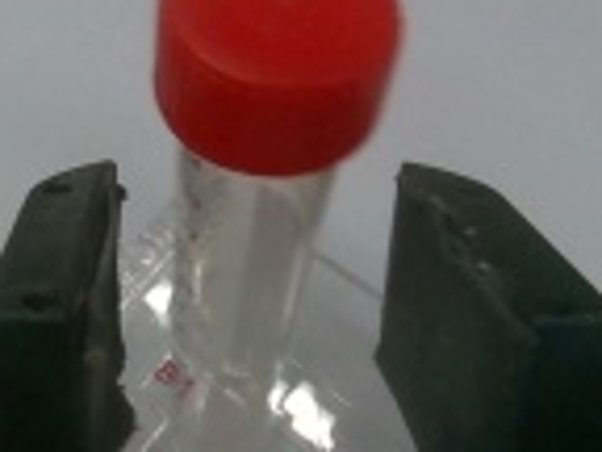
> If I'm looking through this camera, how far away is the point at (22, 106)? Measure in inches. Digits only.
8.7
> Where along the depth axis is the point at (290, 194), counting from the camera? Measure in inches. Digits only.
3.3
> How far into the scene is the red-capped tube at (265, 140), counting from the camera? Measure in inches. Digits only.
3.0
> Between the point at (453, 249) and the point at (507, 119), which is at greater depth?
point at (507, 119)
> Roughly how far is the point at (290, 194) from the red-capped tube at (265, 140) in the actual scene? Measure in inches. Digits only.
0.4
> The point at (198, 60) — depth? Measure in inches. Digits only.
2.8
